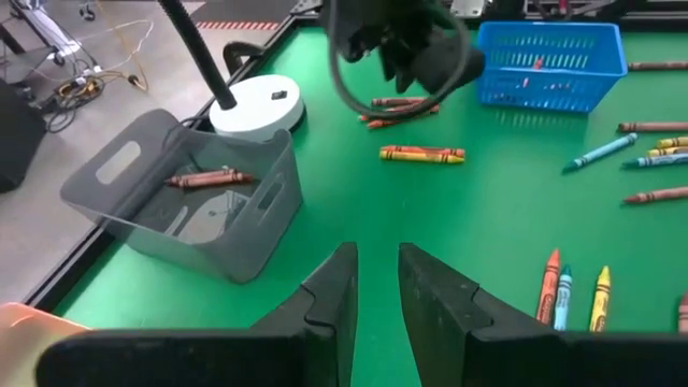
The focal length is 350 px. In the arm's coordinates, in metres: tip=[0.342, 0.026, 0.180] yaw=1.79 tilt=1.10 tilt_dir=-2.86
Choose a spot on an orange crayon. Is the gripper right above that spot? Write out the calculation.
Orange crayon: at (545, 306)
Going straight down, the gripper lands: below the image
Gap right in the image ≈ 0.119 m
Gap up in the image ≈ 0.057 m
Image right, in the arm's axes = (cos(yaw), sin(yaw)) = (cos(1.79), sin(1.79)) = (-0.217, 0.976)
Image up, in the arm's axes = (-sin(yaw), cos(yaw)) = (-0.976, -0.217)
Move = gap right × image right + gap up × image up = 0.119 × (-0.217, 0.976) + 0.057 × (-0.976, -0.217) = (-0.081, 0.104) m
New position = tip + move = (0.342, 0.026) + (-0.081, 0.104) = (0.261, 0.130) m
Distance to move = √((-0.081)² + 0.104²) = 0.132 m
Lined up (within 0.02 m)? 0.132 ≥ 0.02, so no
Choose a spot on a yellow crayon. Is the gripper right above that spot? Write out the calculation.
Yellow crayon: at (600, 304)
Going straight down, the gripper lands: below the image
Gap right in the image ≈ 0.158 m
Gap up in the image ≈ 0.056 m
Image right, in the arm's axes = (cos(yaw), sin(yaw)) = (cos(1.79), sin(1.79)) = (-0.217, 0.976)
Image up, in the arm's axes = (-sin(yaw), cos(yaw)) = (-0.976, -0.217)
Move = gap right × image right + gap up × image up = 0.158 × (-0.217, 0.976) + 0.056 × (-0.976, -0.217) = (-0.089, 0.142) m
New position = tip + move = (0.342, 0.026) + (-0.089, 0.142) = (0.253, 0.168) m
Distance to move = √((-0.089)² + 0.142²) = 0.168 m
Lined up (within 0.02 m)? 0.168 ≥ 0.02, so no
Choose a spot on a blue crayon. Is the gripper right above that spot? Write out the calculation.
Blue crayon: at (627, 140)
Going straight down, the gripper lands: below the image
Gap right in the image ≈ 0.259 m
Gap up in the image ≈ 0.223 m
Image right, in the arm's axes = (cos(yaw), sin(yaw)) = (cos(1.79), sin(1.79)) = (-0.217, 0.976)
Image up, in the arm's axes = (-sin(yaw), cos(yaw)) = (-0.976, -0.217)
Move = gap right × image right + gap up × image up = 0.259 × (-0.217, 0.976) + 0.223 × (-0.976, -0.217) = (-0.274, 0.204) m
New position = tip + move = (0.342, 0.026) + (-0.274, 0.204) = (0.068, 0.230) m
Distance to move = √((-0.274)² + 0.204²) = 0.342 m
Lined up (within 0.02 m)? 0.342 ≥ 0.02, so no
